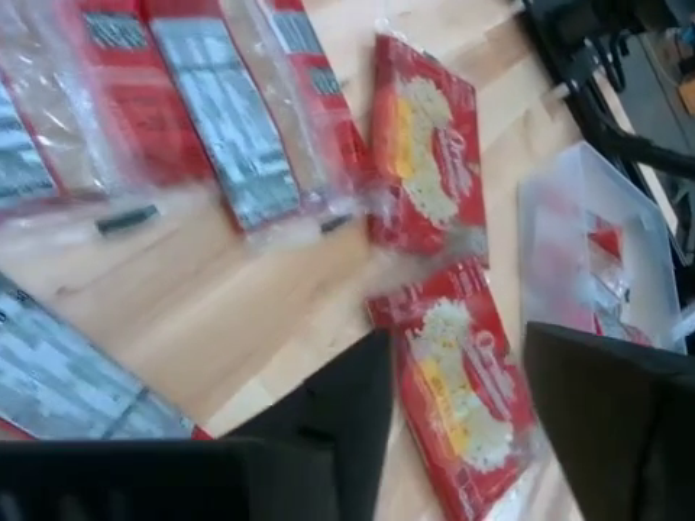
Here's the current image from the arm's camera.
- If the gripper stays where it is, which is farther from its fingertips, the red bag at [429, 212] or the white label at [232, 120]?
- The red bag
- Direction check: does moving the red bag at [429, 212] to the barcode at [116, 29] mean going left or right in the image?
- Left
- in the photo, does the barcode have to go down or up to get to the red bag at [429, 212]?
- Down
